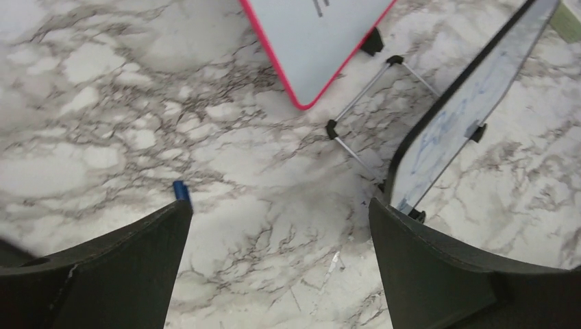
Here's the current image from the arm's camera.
approach-axis distance from the jaw tips to the blue marker at column 180, row 188	10.2 centimetres
the whiteboard at column 311, row 31 lateral displacement from the gripper axis	2.7 centimetres right
hand lateral shift for the blue marker at column 180, row 188	11.0 centimetres left
approach-axis distance from the jaw tips to the whiteboard at column 311, row 31	21.5 centimetres
